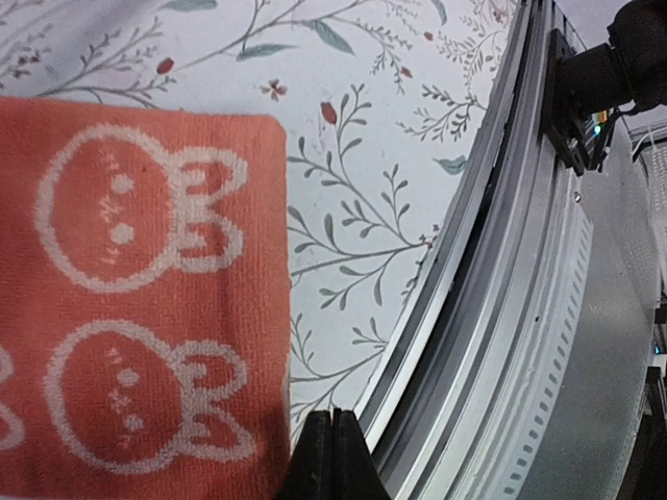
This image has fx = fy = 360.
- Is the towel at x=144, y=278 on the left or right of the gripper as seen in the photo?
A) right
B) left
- B) left
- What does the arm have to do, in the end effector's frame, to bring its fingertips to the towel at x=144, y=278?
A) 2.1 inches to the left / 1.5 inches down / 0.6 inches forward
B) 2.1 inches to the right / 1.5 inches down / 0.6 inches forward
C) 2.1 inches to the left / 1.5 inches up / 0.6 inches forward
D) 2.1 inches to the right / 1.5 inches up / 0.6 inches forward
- C) 2.1 inches to the left / 1.5 inches up / 0.6 inches forward
